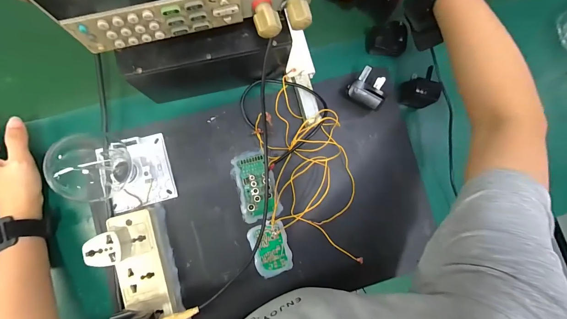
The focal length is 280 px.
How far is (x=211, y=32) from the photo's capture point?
0.954 feet

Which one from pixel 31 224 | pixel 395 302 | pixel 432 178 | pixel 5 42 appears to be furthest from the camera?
pixel 5 42

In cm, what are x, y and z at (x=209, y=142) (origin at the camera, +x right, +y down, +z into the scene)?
(-10.1, -2.4, 38.3)

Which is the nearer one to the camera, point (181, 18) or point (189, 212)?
point (181, 18)

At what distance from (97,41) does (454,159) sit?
0.421 meters

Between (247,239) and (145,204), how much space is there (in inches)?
5.48

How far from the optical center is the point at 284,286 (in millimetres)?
377

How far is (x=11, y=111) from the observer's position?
32.77 inches

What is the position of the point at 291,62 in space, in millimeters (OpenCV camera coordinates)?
(10, -131, 378)

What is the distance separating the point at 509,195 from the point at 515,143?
61 mm

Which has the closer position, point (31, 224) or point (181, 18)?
point (181, 18)

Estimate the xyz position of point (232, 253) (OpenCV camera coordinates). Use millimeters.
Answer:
(-67, 124, 370)

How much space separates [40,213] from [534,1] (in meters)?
0.780

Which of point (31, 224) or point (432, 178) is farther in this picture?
point (432, 178)

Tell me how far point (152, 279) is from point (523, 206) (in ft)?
1.243

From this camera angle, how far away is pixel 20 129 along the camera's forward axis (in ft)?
1.059

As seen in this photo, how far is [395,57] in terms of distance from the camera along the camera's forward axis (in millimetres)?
409

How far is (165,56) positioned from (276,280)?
307mm

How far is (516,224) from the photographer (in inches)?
8.30

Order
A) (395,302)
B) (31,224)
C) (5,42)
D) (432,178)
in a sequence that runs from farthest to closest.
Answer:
(5,42), (432,178), (31,224), (395,302)

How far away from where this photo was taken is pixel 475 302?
0.600 feet

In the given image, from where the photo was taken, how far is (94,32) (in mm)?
235

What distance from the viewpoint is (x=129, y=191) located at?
1.171ft
